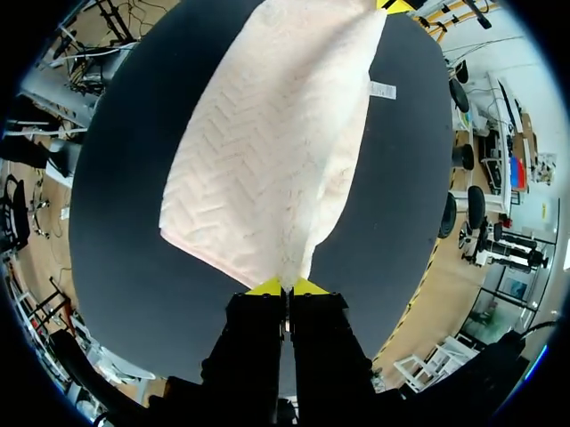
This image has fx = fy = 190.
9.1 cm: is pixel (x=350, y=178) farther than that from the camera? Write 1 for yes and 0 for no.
1

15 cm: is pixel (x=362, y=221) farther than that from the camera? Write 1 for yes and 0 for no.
1

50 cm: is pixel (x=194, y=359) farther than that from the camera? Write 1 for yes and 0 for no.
0

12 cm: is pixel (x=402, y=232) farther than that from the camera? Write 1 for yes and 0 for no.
1

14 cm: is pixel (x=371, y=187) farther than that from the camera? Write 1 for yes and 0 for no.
1

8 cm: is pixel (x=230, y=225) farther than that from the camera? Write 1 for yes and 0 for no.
1

